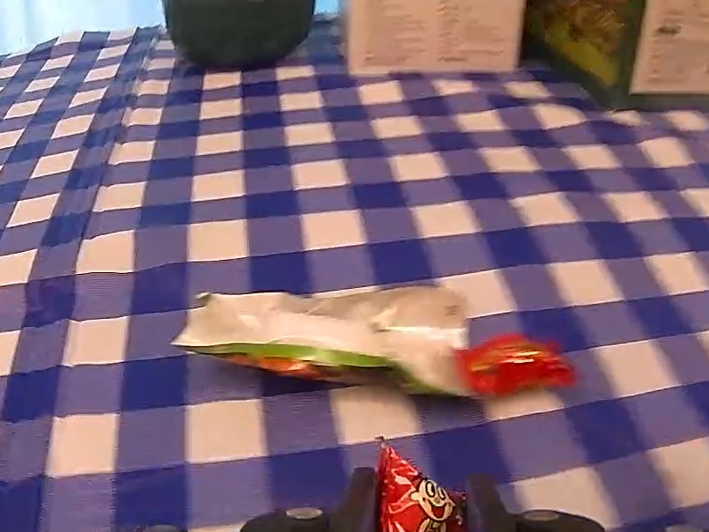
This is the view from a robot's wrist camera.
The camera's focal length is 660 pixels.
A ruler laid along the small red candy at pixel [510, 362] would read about 4 centimetres.
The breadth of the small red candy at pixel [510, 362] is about 2 centimetres.
